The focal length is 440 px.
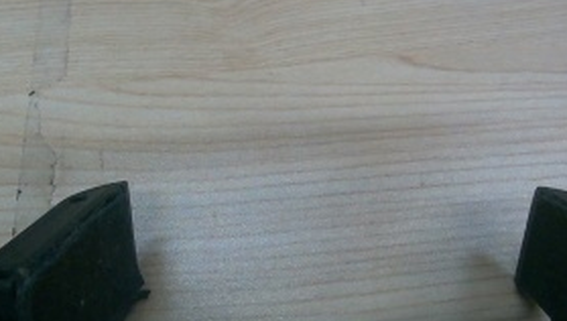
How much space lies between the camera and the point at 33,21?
144mm

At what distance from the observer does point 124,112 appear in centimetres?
12.6

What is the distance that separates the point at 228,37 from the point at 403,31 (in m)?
0.055

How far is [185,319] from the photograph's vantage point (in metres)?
0.104

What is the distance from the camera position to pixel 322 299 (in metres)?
0.106

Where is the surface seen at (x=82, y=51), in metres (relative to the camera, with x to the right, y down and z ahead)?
(-0.061, -0.033, 0.137)

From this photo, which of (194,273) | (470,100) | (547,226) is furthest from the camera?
(470,100)

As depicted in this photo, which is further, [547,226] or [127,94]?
[127,94]

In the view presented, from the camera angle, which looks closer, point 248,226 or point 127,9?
point 248,226

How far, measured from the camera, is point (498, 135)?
0.125 m

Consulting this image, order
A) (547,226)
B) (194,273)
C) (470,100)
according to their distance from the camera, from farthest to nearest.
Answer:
(470,100) > (194,273) > (547,226)

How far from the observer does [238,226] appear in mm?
114

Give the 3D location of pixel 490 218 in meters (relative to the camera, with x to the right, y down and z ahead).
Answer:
(0.054, 0.015, 0.114)

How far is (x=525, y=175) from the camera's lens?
119 millimetres

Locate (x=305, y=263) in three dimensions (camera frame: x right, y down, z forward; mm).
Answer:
(6, 26, 109)

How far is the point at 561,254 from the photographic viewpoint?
0.258 feet

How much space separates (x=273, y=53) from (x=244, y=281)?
2.69 inches

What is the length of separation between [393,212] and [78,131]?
3.54 inches

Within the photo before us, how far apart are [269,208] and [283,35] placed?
0.056 metres

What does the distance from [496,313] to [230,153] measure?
0.259 feet

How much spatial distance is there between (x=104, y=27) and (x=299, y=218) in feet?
0.285

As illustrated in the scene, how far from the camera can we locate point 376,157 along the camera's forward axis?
12.2 cm

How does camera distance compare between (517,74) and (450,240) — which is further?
(517,74)
